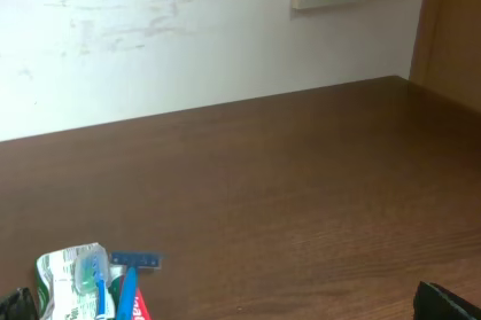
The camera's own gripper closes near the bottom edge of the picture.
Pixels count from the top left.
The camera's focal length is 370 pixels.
what sideways move puts the gripper in line with the small green-and-white Dettol carton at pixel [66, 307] (centimeters)? Left 10.8 centimetres
If the gripper moves 20 centimetres in the direction it points, is it still short of the small green-and-white Dettol carton, or not? No
How far vertically does the small green-and-white Dettol carton sit from the gripper's forward line, in the gripper's own frame (centimeters)? Down 12.9 centimetres
